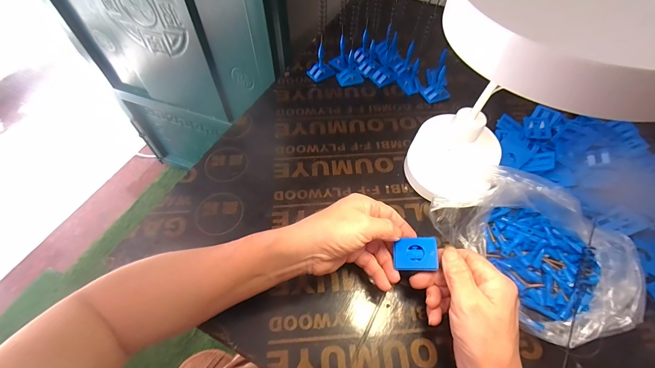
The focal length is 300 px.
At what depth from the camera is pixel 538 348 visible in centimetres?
31.7

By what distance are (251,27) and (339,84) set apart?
0.282 m

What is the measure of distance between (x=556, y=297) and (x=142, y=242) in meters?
0.493

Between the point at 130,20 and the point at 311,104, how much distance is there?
678 millimetres

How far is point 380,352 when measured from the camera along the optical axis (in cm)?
31.4

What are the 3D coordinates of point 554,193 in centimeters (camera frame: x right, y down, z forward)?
(27.5, 1.1, 36.2)

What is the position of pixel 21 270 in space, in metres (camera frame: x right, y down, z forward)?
(-1.253, 0.355, 1.224)

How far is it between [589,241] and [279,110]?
0.460 metres

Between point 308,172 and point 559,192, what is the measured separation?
0.320 m

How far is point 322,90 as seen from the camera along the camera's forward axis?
1.769 feet

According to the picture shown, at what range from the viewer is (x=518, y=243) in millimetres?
366

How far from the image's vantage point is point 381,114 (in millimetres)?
506

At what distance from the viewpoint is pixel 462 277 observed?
270mm

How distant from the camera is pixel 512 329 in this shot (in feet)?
0.804

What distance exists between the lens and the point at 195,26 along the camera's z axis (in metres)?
0.736

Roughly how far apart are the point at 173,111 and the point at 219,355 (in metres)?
0.872

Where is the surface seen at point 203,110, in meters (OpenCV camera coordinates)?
(-0.424, -0.251, 1.025)

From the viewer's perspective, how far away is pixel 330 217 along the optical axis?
28.0cm

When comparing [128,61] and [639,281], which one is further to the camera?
[128,61]

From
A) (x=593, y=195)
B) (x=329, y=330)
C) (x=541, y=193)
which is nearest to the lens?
(x=329, y=330)

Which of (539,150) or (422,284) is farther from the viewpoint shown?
(539,150)

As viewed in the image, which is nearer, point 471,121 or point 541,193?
point 541,193

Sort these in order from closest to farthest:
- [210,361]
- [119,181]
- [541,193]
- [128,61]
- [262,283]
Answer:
[262,283]
[541,193]
[210,361]
[128,61]
[119,181]
